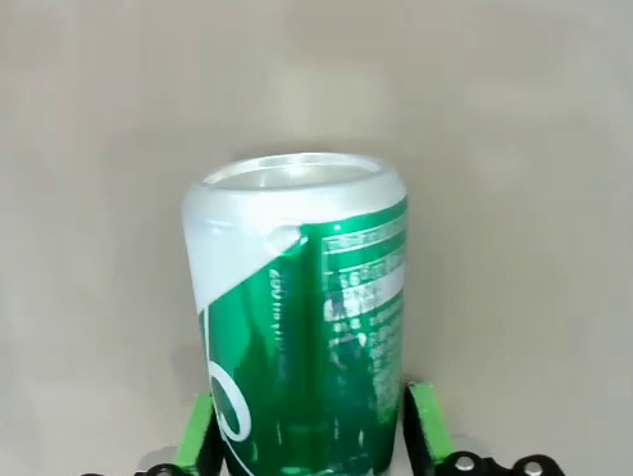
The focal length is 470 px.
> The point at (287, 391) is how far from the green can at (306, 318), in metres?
0.017 m.
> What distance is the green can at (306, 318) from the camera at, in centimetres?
9.4 cm.
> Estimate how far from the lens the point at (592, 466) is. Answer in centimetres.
14.8 cm.
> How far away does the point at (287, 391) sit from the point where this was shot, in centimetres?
9.7 cm.
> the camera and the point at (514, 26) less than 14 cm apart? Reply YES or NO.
YES.
